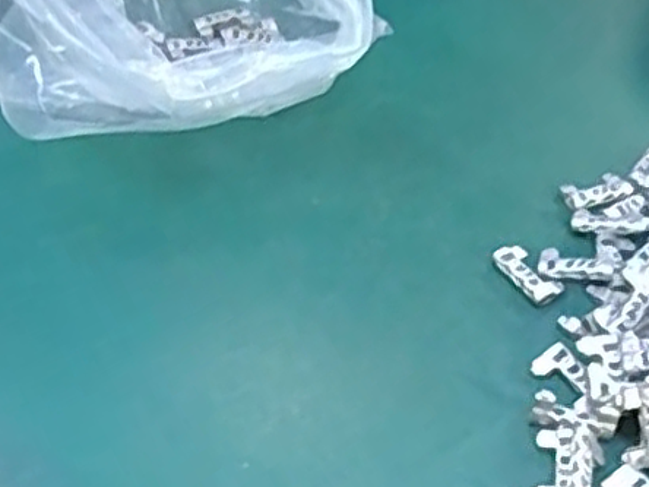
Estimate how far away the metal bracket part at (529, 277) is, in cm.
38.3
